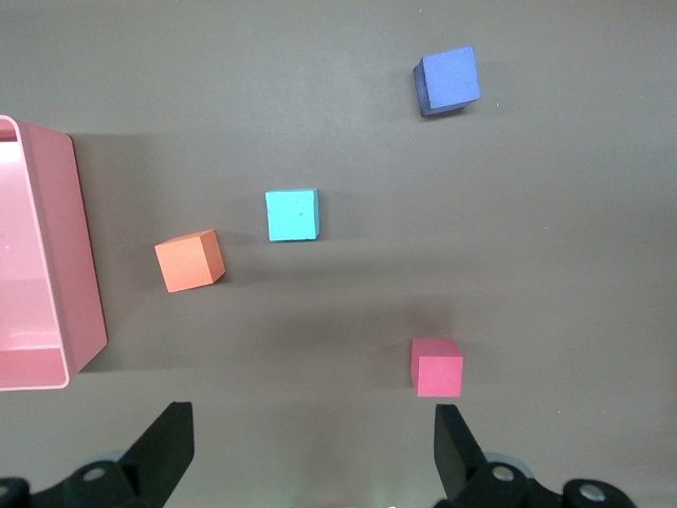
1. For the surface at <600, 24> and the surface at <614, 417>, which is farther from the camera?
The surface at <614, 417>
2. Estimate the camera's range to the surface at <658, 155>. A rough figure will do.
541 millimetres
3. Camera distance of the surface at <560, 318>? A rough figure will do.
589 millimetres
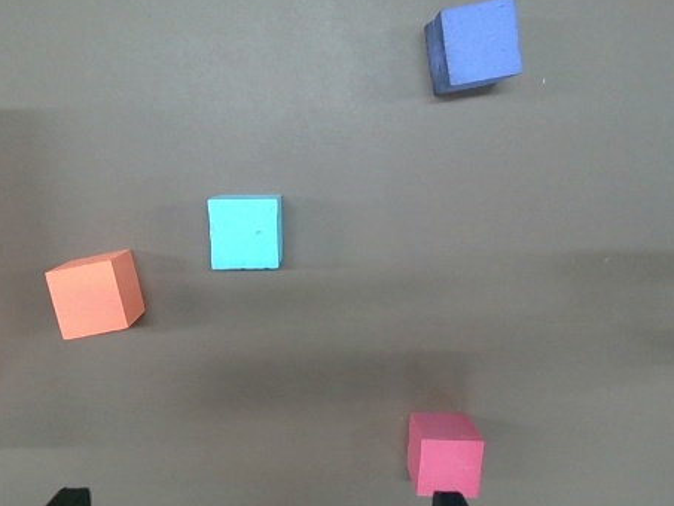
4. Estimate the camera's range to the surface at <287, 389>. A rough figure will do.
571 millimetres
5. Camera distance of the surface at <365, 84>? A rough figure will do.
531 millimetres
